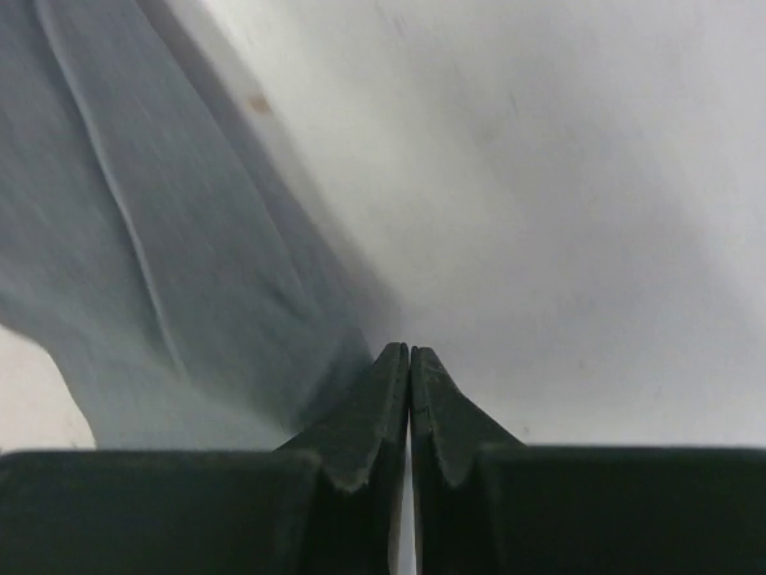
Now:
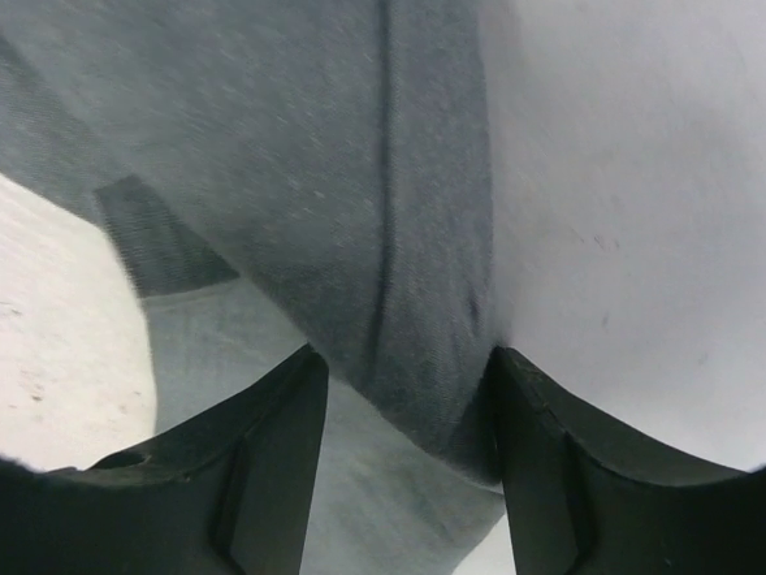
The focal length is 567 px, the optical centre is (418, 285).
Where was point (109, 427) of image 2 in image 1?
hidden
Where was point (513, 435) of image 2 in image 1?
on the gripper
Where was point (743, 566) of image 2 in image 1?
on the gripper
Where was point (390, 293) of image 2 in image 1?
moved
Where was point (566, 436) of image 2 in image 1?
on the gripper
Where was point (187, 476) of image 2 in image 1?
on the gripper
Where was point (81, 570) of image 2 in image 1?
on the gripper
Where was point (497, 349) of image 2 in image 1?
on the gripper
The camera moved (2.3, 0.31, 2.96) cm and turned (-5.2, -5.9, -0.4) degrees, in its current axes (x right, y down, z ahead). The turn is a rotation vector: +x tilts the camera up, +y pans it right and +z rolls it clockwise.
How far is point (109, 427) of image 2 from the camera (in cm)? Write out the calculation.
Same point in image 1: hidden, so can't triangulate
Estimated depth ≈ 17.5 cm
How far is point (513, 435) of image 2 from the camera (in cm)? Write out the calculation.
Same point in image 1: it moves with the camera, so can't triangulate
Estimated depth ≈ 11.2 cm
